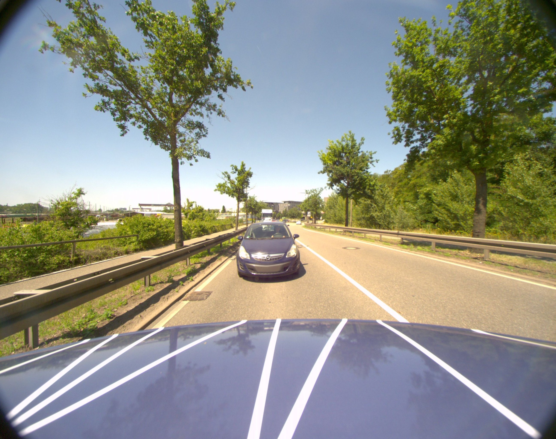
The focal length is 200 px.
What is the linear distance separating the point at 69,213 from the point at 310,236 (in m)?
16.9

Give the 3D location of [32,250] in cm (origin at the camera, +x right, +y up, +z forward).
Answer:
(-689, -80, 545)

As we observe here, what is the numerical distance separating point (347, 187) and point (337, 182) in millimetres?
1174

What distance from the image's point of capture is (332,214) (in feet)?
131

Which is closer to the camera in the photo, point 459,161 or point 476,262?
point 476,262

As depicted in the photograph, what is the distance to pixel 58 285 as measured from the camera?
4.89 metres

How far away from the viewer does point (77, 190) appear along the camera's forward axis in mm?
12476

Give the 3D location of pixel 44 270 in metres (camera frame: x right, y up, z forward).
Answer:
(-6.63, -1.38, 5.53)

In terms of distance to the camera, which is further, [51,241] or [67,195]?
[67,195]

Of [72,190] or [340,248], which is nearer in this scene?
[340,248]

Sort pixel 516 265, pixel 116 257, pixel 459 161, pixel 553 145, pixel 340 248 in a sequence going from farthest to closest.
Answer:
pixel 553 145 → pixel 340 248 → pixel 116 257 → pixel 459 161 → pixel 516 265

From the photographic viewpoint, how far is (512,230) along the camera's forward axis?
11.3m

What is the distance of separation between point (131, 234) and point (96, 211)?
19.5 feet

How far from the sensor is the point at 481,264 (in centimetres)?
600

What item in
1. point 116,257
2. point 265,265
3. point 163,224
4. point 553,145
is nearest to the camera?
point 265,265

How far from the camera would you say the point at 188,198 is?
2446cm

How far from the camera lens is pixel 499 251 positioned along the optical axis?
18.0 ft

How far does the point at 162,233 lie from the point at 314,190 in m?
23.5

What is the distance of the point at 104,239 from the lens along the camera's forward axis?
8249 millimetres

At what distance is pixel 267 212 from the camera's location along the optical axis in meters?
45.2

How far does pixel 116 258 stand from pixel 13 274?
9.91ft

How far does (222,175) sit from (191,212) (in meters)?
8.19

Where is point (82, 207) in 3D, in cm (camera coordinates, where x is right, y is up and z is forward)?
(-1290, 94, 1283)
